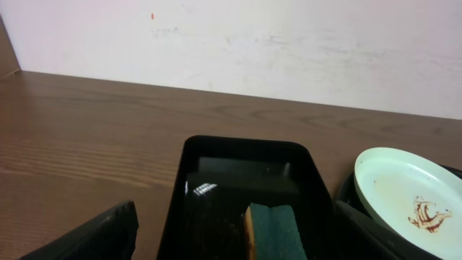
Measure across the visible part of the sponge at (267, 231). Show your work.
Actual size ≈ 5.3 cm
Edges: (246, 231), (297, 231)
Size in pixels = 297 − 246 = 51 px
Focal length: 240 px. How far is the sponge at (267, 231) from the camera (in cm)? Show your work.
Distance = focal length × actual size / size in pixels = 240 × 5.3 / 51 = 24.9 cm
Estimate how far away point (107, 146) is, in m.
0.37
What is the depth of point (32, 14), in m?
0.51
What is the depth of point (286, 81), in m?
0.57
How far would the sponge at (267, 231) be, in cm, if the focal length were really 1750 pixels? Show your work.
Distance = focal length × actual size / size in pixels = 1750 × 5.3 / 51 = 181.9 cm
